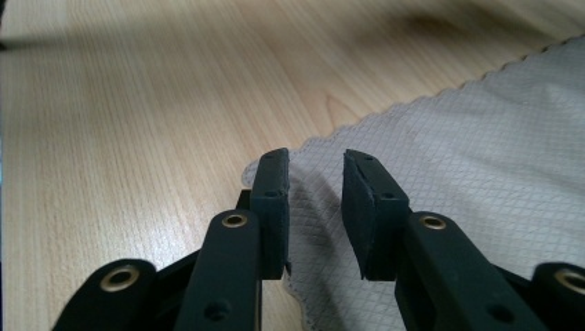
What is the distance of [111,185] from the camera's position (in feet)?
0.392

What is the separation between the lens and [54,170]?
0.123 metres

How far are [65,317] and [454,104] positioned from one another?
0.156m

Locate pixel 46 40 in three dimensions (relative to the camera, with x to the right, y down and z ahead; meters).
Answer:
(-0.134, -0.068, 0.162)

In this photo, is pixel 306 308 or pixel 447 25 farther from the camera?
pixel 447 25

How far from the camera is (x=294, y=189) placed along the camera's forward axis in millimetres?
119

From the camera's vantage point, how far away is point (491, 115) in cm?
13.8

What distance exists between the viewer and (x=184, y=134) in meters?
0.132

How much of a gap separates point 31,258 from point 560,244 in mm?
189

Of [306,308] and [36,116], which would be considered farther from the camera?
[36,116]

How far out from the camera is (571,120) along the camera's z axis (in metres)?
0.136

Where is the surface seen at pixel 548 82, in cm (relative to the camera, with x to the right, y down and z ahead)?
(12.8, -4.1, 14.8)

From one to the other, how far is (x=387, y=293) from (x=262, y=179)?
0.195 ft

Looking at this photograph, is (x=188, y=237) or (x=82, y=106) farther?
(x=82, y=106)

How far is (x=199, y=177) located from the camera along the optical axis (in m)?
0.121

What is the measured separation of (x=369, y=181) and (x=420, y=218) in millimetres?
16

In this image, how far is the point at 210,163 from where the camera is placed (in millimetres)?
125

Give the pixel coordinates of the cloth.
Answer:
[483,138]
